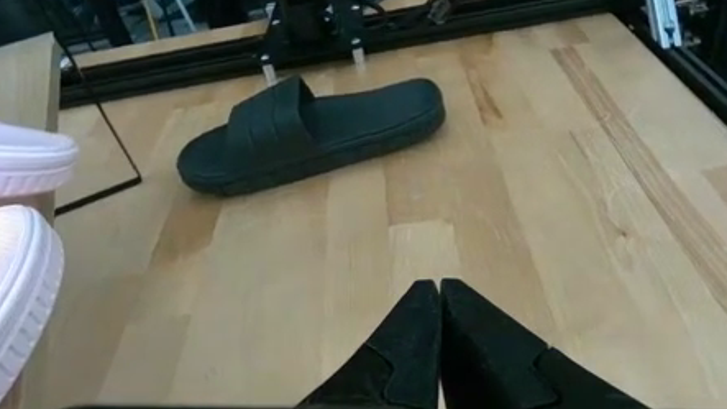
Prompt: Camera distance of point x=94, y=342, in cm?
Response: 36.8 centimetres.

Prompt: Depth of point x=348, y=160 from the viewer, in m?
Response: Close to 0.460 metres.

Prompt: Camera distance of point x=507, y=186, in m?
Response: That's 0.409 metres.

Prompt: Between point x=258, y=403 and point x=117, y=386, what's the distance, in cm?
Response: I'd say 9.7 centimetres.

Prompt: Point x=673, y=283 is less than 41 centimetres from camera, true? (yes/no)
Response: yes

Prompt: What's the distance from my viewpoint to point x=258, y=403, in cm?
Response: 30.6 centimetres or so.

